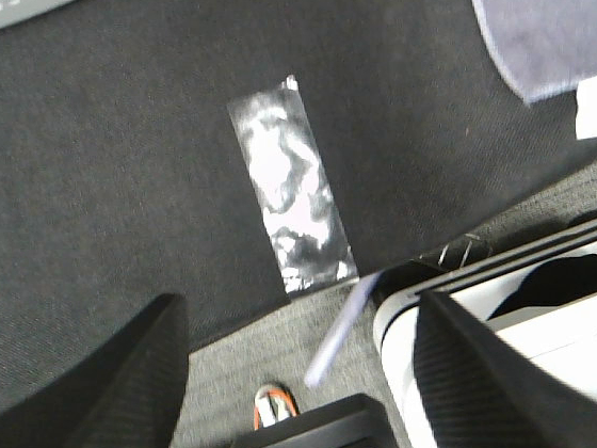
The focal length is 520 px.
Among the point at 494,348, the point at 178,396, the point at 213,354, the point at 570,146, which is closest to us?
the point at 494,348

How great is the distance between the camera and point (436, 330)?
106 mm

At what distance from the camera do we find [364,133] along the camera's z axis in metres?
0.317

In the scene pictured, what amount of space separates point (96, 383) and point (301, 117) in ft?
0.834

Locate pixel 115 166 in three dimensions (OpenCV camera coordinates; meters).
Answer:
(-0.113, -0.035, 0.326)

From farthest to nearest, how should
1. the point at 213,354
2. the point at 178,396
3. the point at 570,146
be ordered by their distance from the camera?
the point at 213,354, the point at 570,146, the point at 178,396

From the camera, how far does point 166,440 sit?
0.353 feet

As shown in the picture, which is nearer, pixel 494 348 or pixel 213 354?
pixel 494 348

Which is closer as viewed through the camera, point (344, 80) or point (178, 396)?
point (178, 396)

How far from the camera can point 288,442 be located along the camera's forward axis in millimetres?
289

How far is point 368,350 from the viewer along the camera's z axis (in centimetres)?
102.1

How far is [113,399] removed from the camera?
0.078 m

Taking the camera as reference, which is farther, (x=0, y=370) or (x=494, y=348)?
(x=0, y=370)

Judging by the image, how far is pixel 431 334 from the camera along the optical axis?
10.9 centimetres

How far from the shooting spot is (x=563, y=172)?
31.5cm

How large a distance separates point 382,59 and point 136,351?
0.264m

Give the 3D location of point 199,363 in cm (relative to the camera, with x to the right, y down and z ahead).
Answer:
(-19.5, 27.5, 106.7)

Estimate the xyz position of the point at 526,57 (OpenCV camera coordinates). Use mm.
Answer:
(134, -98, 305)

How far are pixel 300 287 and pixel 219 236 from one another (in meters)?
0.059

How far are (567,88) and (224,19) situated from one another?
20.7 cm

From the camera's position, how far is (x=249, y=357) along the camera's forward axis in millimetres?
1057

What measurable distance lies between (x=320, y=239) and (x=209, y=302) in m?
0.079

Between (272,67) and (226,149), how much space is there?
0.188 feet
